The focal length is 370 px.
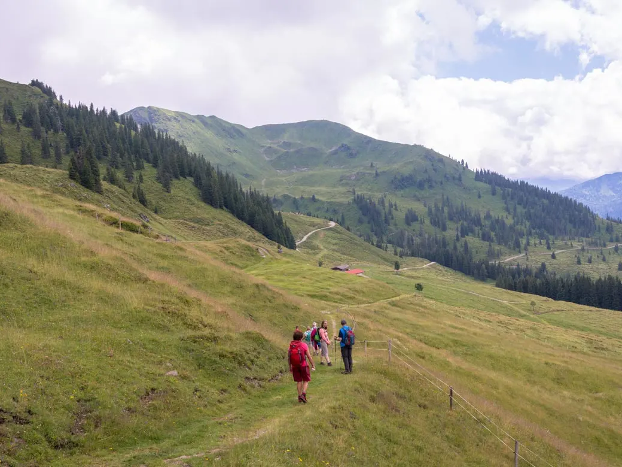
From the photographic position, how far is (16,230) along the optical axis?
1083 inches

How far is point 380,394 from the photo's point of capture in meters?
20.6

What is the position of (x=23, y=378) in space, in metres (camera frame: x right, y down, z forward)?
(-10.27, 5.18, 13.68)

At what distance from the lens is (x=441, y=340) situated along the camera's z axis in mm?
53173

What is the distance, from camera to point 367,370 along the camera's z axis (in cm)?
2431

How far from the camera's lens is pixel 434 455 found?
17218 mm

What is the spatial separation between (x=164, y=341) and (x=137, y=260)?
18.3 metres

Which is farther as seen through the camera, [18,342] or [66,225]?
[66,225]

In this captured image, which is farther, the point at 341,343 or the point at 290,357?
the point at 341,343

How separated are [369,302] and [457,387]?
44698mm

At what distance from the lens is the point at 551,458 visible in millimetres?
23341

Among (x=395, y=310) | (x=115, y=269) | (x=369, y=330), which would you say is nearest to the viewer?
(x=115, y=269)

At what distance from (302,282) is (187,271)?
34.4 metres

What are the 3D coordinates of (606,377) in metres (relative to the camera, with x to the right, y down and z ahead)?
(39.08, 19.05, 48.22)

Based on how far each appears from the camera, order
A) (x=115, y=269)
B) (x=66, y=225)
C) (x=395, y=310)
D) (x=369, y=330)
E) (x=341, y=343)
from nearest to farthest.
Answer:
(x=341, y=343) → (x=115, y=269) → (x=66, y=225) → (x=369, y=330) → (x=395, y=310)

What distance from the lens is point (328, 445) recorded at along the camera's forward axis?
1433cm

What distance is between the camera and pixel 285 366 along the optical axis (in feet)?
80.9

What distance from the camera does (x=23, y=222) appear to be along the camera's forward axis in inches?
1137

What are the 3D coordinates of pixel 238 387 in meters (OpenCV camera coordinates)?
(-3.78, 8.03, 19.64)

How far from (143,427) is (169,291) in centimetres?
1548

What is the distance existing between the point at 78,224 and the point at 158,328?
966 inches

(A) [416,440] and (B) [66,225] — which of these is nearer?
(A) [416,440]

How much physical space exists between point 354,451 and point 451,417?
9.86 m
